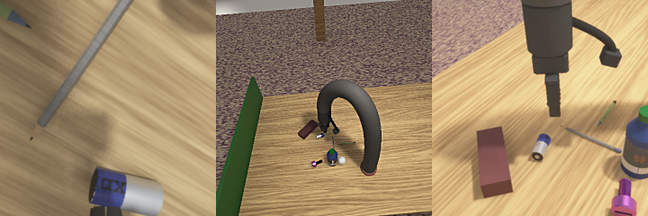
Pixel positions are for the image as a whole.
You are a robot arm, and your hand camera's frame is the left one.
1. How far is the battery @ (126,192) away from the pencil @ (81,64)?
A) 3.6 cm
B) 2.2 cm
C) 9.3 cm
D) 5.8 cm
C
2. How far is the spot at pixel (52,7) away from the spot at pixel (123,0)?
A) 2.5 cm
B) 4.5 cm
B
3. How far is the spot at pixel (65,36) away from the spot at pixel (125,40)?
A) 4.0 cm
B) 2.8 cm
A
4. How far is the spot at pixel (167,138) away from the spot at pixel (26,160)?
A) 47.6 cm
B) 99.5 cm
C) 22.8 cm
D) 10.9 cm
D
